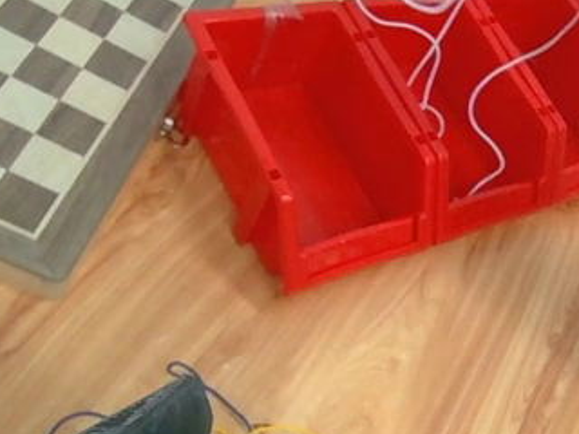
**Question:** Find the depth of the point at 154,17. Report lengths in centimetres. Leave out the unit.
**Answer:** 58.2

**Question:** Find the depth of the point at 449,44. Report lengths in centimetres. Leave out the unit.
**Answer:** 64.0

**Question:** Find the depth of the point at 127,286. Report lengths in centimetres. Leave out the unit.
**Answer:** 49.5

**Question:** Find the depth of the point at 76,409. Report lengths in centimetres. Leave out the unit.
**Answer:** 44.6

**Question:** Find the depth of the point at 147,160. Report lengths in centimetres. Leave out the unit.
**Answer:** 54.8

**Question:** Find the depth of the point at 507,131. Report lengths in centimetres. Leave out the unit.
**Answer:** 61.2

